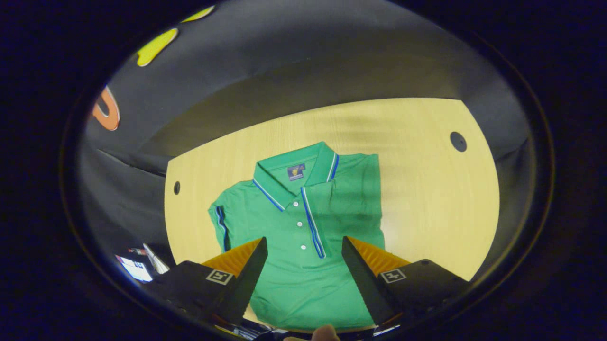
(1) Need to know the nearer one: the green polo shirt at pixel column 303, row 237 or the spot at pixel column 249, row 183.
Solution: The green polo shirt at pixel column 303, row 237, by the look of it.
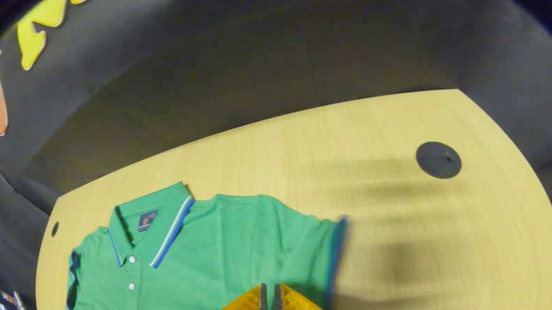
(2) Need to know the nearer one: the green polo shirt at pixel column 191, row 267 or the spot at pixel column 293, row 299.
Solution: The spot at pixel column 293, row 299, by the look of it.
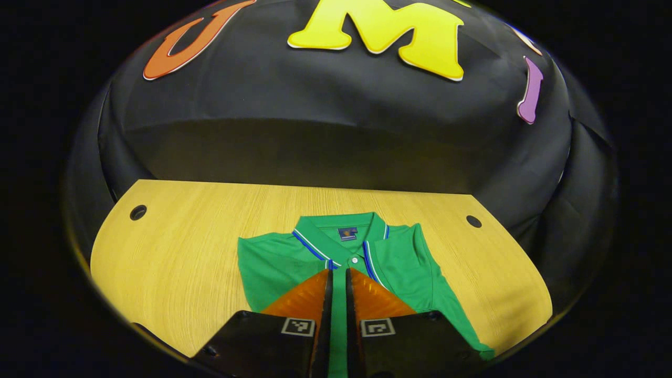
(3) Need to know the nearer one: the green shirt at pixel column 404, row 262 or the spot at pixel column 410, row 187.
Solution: The green shirt at pixel column 404, row 262, by the look of it.
